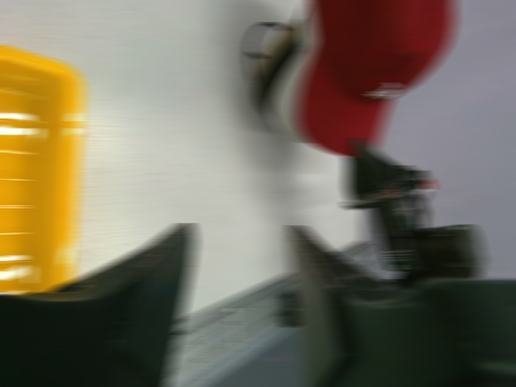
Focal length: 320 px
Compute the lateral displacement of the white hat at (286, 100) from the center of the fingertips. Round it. Right by 5 centimetres
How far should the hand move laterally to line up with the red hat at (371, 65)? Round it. Right by 14 centimetres
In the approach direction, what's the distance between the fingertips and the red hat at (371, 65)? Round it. ~26 centimetres
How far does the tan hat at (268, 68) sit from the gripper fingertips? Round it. ~34 centimetres
